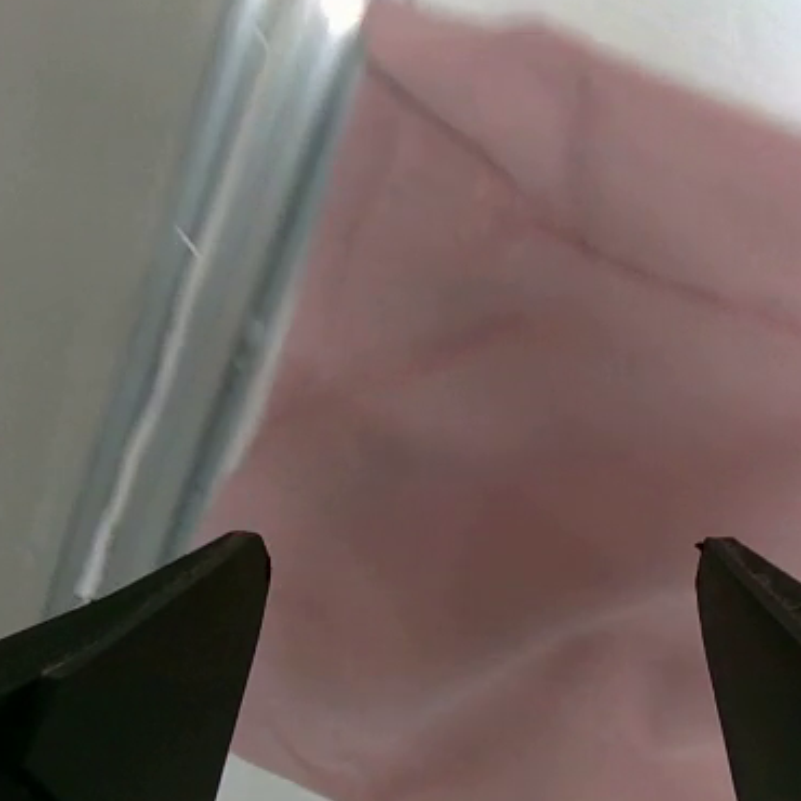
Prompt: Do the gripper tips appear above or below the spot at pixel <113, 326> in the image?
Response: below

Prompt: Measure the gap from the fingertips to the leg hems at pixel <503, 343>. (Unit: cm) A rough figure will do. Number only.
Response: 9

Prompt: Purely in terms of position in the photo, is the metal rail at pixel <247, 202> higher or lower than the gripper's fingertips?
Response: higher

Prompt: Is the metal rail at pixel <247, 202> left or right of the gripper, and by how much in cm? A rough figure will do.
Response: 7 to the left

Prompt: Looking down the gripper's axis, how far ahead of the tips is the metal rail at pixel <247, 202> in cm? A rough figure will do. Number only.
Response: 12

